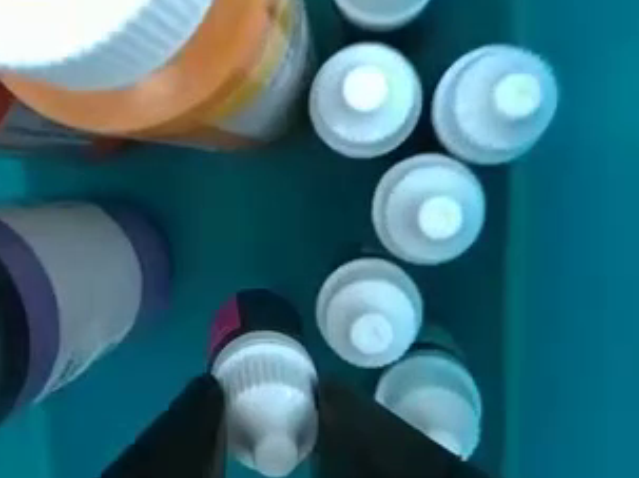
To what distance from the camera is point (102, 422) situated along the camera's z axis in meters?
0.16

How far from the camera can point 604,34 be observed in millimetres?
147

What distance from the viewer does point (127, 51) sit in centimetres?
5.7

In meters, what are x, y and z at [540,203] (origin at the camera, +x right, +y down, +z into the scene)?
(0.045, -0.007, 0.151)

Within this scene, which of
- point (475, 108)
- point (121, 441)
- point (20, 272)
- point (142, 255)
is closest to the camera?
point (20, 272)

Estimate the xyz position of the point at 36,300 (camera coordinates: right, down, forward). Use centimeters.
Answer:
(-3.9, 0.8, 9.0)

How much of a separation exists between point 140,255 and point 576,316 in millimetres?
92

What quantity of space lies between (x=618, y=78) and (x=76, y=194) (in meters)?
0.12

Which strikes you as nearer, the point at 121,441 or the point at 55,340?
the point at 55,340

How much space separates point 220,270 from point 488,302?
0.192 feet

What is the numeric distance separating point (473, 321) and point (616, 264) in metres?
0.03

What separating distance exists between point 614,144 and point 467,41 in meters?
0.04

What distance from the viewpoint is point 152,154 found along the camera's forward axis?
0.15 m

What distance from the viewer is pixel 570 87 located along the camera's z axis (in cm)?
14.8

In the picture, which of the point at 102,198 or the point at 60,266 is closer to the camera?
the point at 60,266

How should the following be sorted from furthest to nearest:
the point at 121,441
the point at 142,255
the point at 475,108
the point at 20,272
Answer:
the point at 121,441
the point at 142,255
the point at 475,108
the point at 20,272

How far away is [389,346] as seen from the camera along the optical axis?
0.367 ft

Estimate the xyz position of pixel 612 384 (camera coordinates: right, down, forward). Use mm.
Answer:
(61, 31, 153)

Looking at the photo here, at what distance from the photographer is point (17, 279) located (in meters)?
0.09

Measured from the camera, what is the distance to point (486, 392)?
154mm

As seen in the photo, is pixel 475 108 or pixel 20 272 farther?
pixel 475 108

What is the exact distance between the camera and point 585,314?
0.15m

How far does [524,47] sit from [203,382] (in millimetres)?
96
